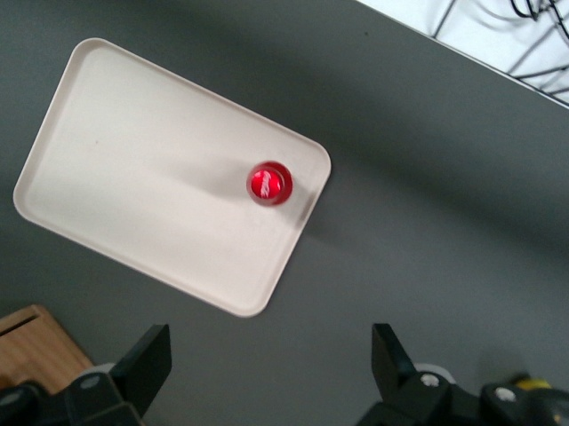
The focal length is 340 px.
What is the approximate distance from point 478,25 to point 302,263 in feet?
1.34

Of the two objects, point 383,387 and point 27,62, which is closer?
point 383,387

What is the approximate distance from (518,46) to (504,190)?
0.20 metres

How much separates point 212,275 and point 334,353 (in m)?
0.21

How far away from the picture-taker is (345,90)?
477 millimetres

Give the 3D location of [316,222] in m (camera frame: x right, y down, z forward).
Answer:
(0.040, 0.013, 0.491)

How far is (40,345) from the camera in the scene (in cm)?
44.1

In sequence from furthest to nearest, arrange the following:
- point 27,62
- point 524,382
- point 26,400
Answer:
point 524,382
point 27,62
point 26,400

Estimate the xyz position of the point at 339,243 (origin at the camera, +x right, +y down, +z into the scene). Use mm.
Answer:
(73, 44, 495)

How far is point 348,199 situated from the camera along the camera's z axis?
1.608ft

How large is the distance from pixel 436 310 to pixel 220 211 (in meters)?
0.35

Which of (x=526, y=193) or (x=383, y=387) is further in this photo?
(x=526, y=193)

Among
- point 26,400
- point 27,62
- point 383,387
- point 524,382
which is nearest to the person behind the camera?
point 26,400

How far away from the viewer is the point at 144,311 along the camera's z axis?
1.622 ft

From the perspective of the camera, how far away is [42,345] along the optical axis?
0.44 m

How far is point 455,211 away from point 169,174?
414mm

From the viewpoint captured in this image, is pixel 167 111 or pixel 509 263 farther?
pixel 509 263

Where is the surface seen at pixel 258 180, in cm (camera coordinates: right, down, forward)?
(-3.3, -3.6, 37.7)

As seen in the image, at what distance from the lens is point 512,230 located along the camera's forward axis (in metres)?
0.50

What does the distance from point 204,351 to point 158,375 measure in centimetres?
40.9

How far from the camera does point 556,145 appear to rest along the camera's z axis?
1.621 feet

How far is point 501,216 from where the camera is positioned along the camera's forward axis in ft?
1.64

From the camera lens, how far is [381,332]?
12.6 centimetres
